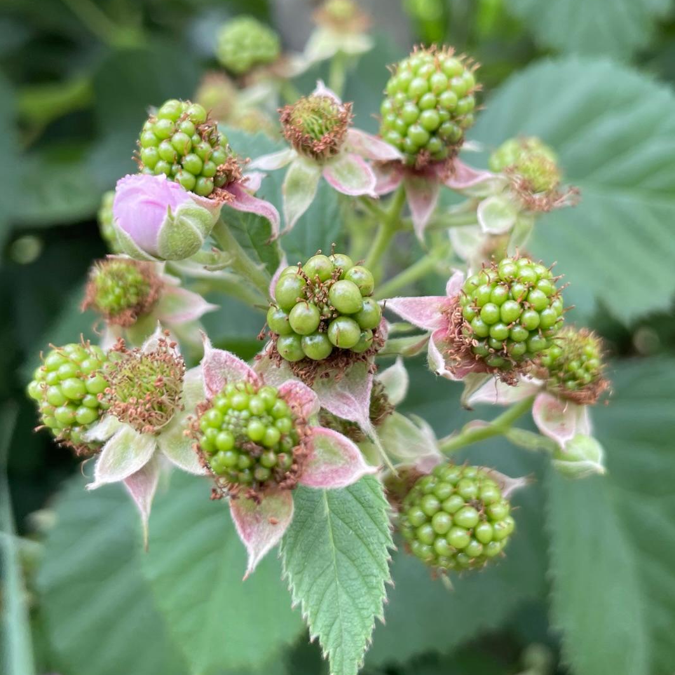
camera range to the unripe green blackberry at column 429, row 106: 144 millimetres
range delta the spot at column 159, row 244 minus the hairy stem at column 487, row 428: -22 millimetres
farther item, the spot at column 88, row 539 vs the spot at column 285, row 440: the spot at column 88, row 539
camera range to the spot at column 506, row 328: 128 millimetres
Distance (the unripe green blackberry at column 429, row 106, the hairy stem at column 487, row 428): 44 millimetres
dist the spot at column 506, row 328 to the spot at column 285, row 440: 28 millimetres
